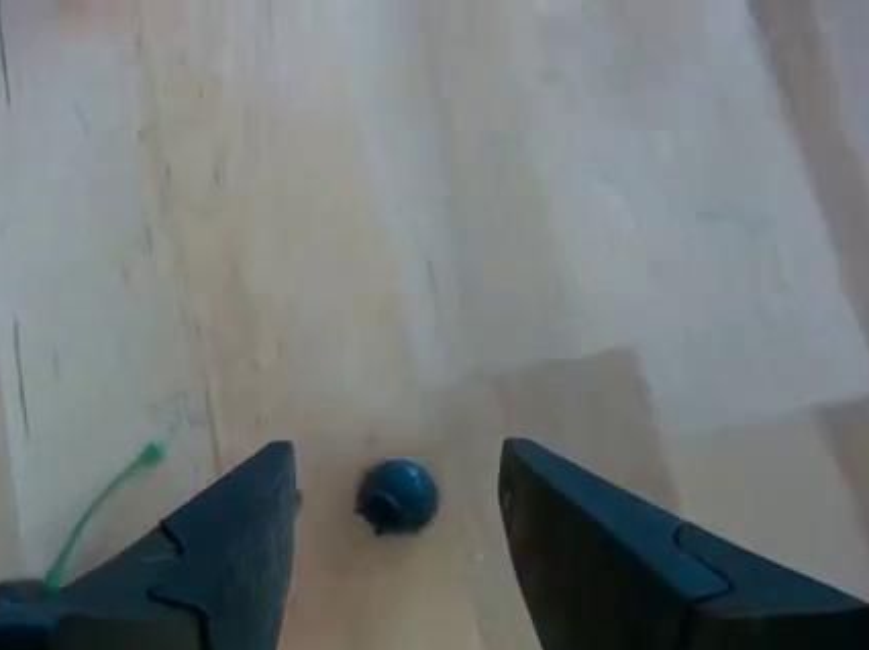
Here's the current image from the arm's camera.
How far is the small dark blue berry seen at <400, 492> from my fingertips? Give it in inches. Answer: 0.9 inches
